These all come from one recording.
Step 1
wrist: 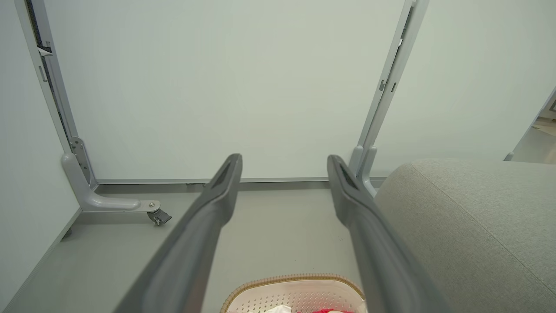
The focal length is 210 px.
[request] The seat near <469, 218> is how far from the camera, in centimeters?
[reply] 41.9 cm.
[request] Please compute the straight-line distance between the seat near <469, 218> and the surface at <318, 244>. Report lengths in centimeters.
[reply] 41.7 cm.
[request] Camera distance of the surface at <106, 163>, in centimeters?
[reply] 67.6 cm.
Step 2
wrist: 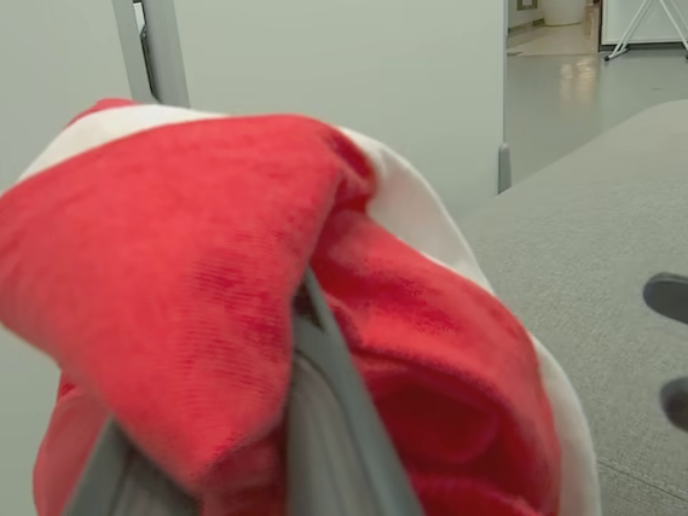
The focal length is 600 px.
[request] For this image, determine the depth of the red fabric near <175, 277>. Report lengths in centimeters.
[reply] 6.7 cm.
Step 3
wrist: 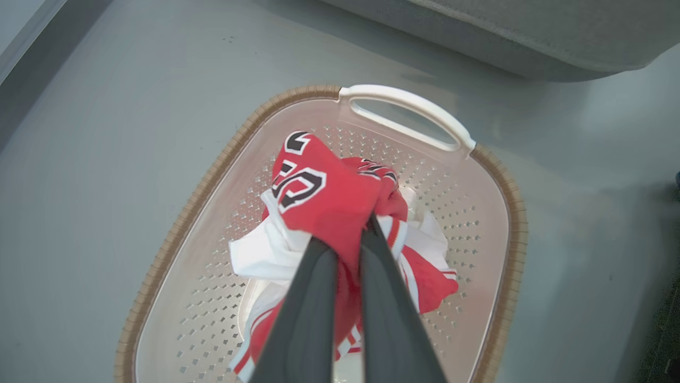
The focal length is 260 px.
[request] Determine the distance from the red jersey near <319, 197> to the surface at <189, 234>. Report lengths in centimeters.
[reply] 15.5 cm.
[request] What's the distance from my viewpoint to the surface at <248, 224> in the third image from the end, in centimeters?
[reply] 73.0 cm.
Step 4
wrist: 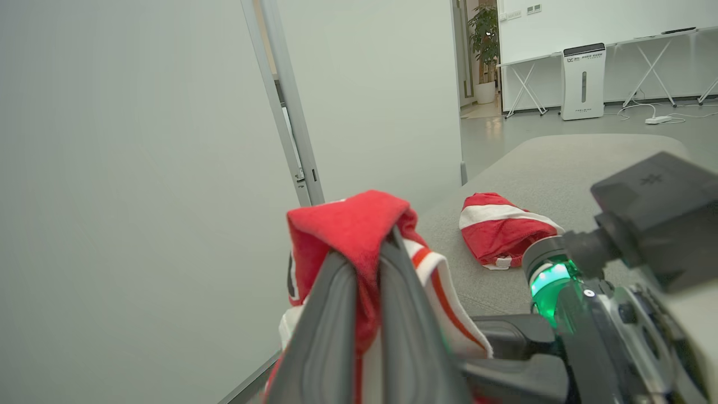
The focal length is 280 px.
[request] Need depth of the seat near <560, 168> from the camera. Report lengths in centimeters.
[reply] 73.7 cm.
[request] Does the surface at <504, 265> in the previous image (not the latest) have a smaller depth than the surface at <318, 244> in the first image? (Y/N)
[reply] Y.
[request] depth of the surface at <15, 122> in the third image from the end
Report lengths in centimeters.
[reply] 56.3 cm.
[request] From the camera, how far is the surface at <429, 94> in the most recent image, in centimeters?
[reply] 115.2 cm.
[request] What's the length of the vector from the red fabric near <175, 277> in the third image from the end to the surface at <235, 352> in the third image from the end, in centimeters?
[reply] 1.1 cm.
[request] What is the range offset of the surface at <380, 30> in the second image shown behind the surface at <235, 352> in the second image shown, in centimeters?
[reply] 95.9 cm.
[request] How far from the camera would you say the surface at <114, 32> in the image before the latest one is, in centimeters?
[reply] 43.9 cm.
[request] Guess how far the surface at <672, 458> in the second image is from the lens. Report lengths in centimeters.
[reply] 43.1 cm.
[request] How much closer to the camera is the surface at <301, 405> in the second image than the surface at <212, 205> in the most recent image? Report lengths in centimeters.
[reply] 50.7 cm.
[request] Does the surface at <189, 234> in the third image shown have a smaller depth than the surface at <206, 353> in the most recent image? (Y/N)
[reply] Y.
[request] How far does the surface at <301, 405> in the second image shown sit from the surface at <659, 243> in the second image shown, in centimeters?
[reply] 64.9 cm.
